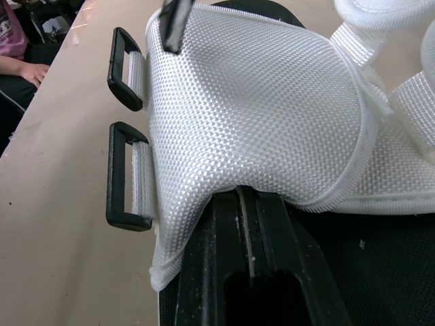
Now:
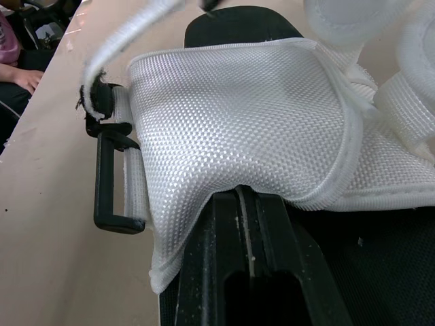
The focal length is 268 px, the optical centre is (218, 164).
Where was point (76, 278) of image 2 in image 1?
[79, 274]
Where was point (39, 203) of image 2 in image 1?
[42, 197]
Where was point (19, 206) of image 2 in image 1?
[22, 200]
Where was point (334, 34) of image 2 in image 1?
moved
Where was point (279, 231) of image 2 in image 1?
on the gripper
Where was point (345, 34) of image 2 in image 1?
moved
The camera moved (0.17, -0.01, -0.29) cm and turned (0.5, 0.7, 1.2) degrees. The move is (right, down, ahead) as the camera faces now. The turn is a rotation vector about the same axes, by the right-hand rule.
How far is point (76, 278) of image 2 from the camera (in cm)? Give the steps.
In image 1: (79, 274)
Lens distortion: small
With the camera's turn undone = (79, 274) rotated by (-0.5, -0.7, -1.2) degrees = (77, 280)
Shift in y = 280 - 278 = 2 px, too small to triangulate
Estimated depth: about 11.6 cm
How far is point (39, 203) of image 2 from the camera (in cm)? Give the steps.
In image 1: (42, 197)
Lens distortion: small
With the camera's turn undone = (42, 197) rotated by (-0.5, -0.7, -1.2) degrees = (38, 203)
Shift in x = 38 - 39 = -1 px, too small to triangulate
Estimated depth: about 15.4 cm
